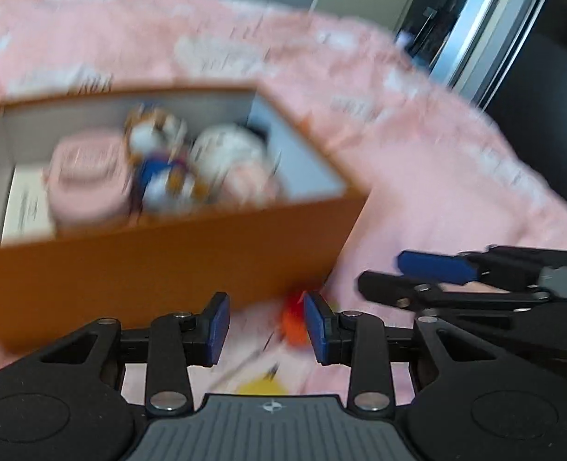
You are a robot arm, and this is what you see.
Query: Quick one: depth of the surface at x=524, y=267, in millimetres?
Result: 165
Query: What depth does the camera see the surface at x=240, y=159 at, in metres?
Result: 0.334
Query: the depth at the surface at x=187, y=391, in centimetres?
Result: 6.5
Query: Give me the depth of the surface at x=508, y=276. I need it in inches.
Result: 6.8
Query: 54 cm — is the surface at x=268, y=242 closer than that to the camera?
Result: Yes.
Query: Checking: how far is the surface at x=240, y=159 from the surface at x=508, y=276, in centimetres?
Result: 25.8
